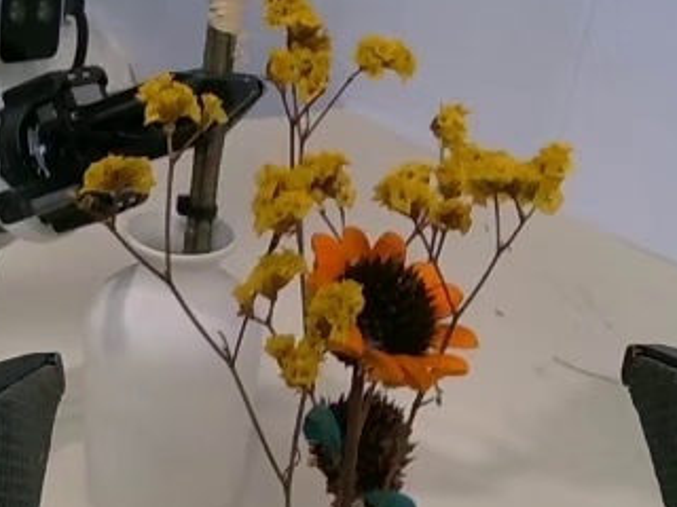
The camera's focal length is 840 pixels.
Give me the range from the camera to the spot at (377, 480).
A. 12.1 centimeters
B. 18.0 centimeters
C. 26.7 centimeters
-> B
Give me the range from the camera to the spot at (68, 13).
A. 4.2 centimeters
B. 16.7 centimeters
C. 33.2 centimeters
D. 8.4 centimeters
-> C
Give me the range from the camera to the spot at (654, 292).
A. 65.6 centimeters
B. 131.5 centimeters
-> A
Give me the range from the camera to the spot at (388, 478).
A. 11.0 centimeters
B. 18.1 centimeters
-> B
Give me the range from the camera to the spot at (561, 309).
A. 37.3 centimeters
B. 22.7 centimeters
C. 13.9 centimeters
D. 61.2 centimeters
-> D
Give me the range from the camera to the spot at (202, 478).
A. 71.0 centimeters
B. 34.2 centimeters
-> B
